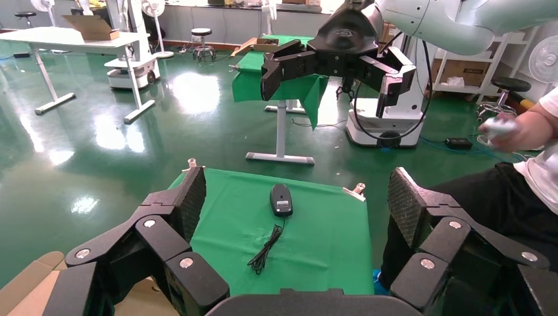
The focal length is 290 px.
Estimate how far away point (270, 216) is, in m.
0.925
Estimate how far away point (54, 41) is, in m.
3.239
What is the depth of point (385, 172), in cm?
306.4
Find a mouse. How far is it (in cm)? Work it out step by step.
Location: (281, 199)
Opposite edges: (270, 201), (291, 199)
Apparent span = √((291 - 270)² + (201 - 199)²) = 21 px
Real span ≈ 7.2 cm
Depth = focal length × real span / apparent span = 290 × 7.2 / 21 = 99.4 cm
